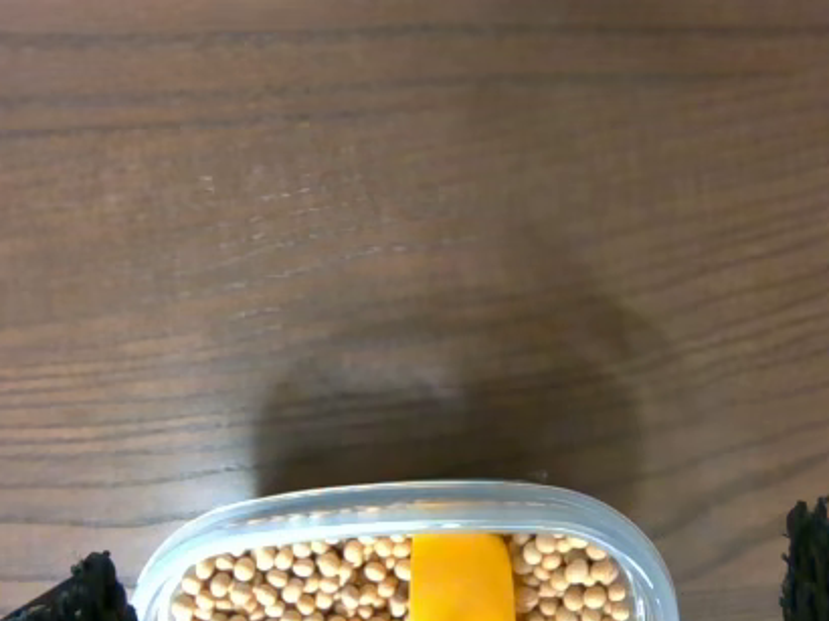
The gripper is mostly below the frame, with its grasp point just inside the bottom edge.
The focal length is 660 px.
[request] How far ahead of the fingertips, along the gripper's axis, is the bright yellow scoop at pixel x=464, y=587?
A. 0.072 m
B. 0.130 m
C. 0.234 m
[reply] A
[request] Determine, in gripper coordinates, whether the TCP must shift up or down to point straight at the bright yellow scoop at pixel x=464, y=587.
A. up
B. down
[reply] B
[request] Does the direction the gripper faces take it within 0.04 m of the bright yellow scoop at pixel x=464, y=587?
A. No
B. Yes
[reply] A
